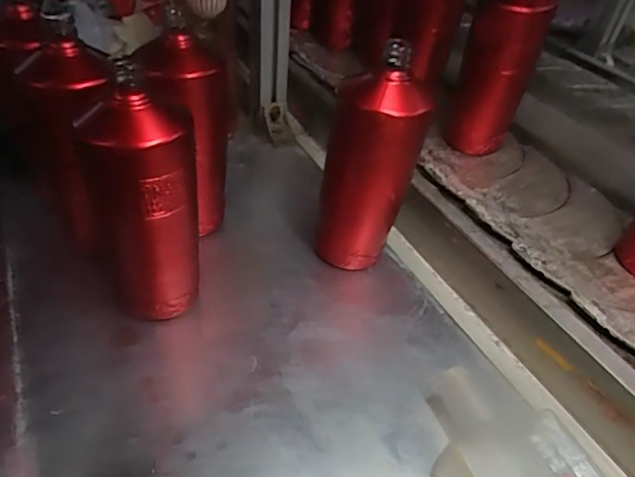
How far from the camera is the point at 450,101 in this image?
2.219 feet

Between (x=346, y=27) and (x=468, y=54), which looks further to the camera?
(x=346, y=27)

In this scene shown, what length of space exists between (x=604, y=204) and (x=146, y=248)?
0.540 metres

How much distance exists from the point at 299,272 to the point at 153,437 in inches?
8.62

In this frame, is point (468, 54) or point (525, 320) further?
point (468, 54)

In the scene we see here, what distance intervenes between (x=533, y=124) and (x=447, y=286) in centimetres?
33.5

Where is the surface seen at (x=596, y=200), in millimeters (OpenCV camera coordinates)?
(340, -45, 617)

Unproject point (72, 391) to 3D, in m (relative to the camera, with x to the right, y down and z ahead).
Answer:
(-0.191, 0.119, 0.358)

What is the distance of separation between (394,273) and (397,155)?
5.53 inches

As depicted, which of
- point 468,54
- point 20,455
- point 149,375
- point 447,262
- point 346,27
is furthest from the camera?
point 346,27

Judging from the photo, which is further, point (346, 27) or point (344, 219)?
point (346, 27)

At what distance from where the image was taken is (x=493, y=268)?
0.495 meters

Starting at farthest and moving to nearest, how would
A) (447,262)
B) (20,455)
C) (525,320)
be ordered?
(447,262) → (525,320) → (20,455)

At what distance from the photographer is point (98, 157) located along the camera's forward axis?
443 mm

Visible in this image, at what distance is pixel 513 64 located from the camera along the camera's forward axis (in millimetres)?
613

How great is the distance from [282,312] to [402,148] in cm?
18.3

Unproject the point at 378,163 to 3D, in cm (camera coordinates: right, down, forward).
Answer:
(5.2, -6.5, 43.2)

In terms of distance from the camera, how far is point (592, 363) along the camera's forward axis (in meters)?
0.418

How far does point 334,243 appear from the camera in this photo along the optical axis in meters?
0.496

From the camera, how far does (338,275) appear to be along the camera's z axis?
50.8 centimetres

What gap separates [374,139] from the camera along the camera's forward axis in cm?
41.1

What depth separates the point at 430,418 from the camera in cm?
38.2

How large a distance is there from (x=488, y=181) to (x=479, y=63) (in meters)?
0.145
